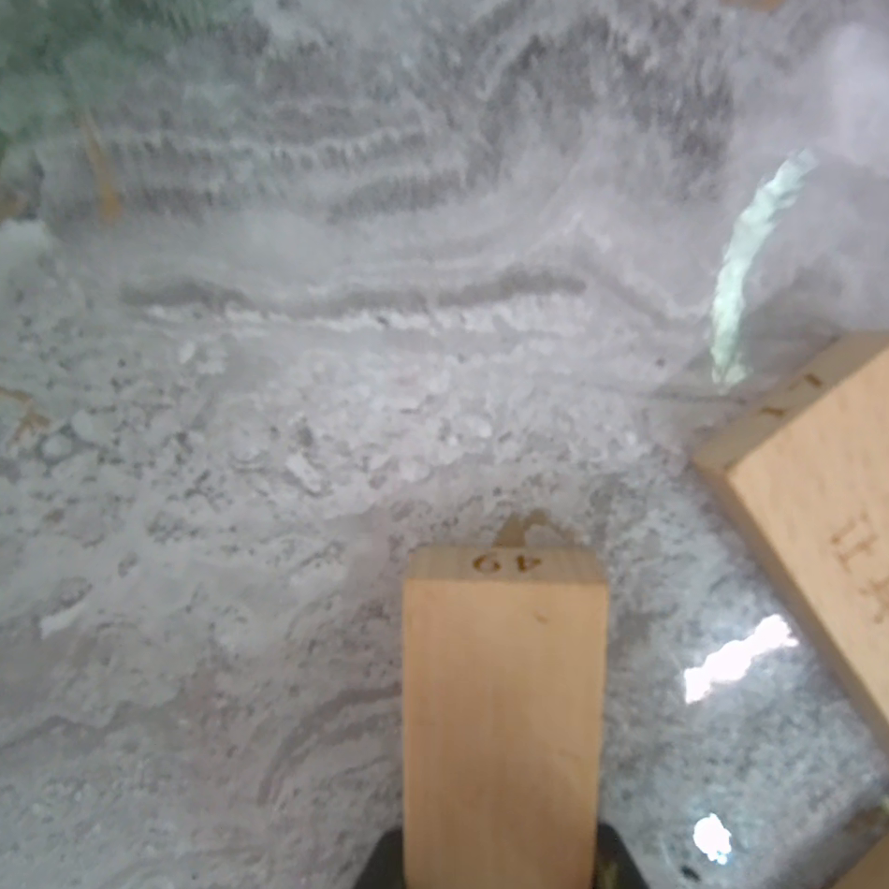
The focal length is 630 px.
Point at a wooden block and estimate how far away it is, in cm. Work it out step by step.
Pixel: (502, 686)
Edge pixels: (404, 808), (596, 808)
Span in the image = 596 - 404 = 192 px
Actual span ≈ 2.4 cm
Distance = focal length * actual span / span in the image = 630 * 2.4 / 192 = 7.9 cm
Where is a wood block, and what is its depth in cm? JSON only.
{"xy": [858, 488], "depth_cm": 7.1}
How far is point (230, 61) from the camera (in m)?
0.077
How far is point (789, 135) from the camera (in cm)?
7.7
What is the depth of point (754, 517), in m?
0.072
